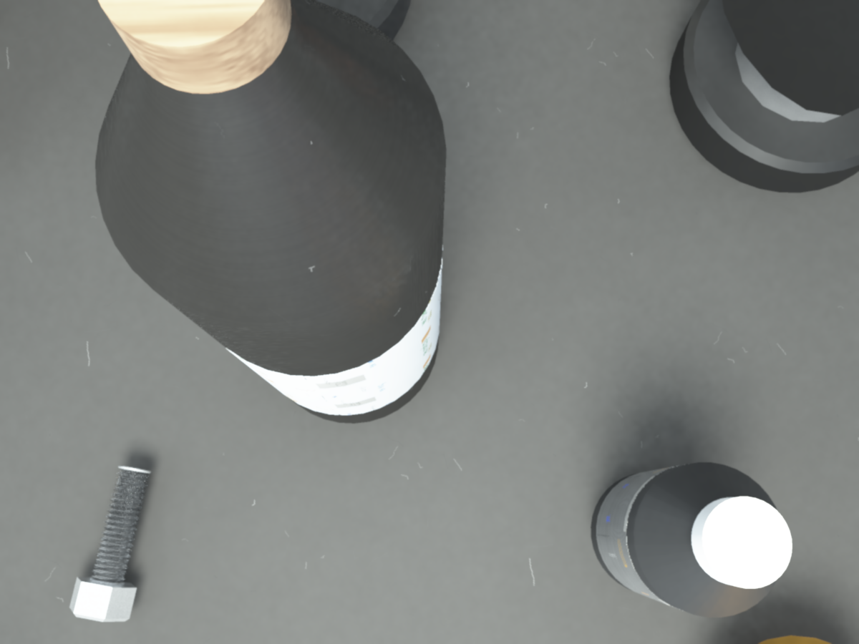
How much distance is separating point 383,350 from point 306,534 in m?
0.18

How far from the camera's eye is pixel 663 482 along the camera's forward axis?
0.34 metres

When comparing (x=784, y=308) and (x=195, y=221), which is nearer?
(x=195, y=221)

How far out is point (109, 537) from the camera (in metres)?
0.41

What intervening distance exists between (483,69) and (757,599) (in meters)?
0.30

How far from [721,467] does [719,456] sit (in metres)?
0.10

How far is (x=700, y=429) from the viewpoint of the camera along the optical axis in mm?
435

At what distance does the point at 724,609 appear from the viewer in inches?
12.68

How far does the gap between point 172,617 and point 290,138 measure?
0.32 metres

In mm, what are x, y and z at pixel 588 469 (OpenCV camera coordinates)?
(79, 73, 430)

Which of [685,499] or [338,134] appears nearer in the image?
[338,134]

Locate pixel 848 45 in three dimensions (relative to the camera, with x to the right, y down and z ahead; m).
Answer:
(0.162, -0.107, 0.336)

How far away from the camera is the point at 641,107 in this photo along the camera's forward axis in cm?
47.2

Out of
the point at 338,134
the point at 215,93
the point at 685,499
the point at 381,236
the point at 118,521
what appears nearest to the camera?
the point at 215,93

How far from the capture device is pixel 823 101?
0.37 metres

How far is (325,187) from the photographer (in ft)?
0.60

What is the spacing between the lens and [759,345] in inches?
17.47
